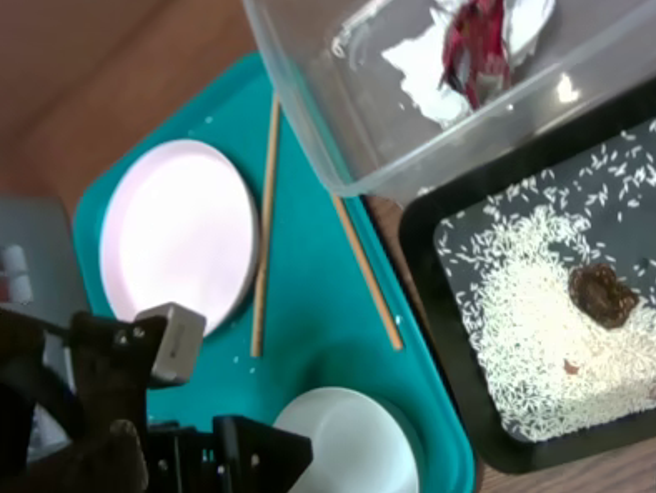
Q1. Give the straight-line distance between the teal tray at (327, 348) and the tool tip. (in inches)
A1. Around 13.4 in

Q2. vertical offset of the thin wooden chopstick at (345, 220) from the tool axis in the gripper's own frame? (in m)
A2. Down: 0.082 m

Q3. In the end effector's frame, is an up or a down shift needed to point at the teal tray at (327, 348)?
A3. Down

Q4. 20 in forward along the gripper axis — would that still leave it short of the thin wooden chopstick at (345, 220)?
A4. No

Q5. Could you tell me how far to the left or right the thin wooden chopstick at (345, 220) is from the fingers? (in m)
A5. Left: 0.044 m

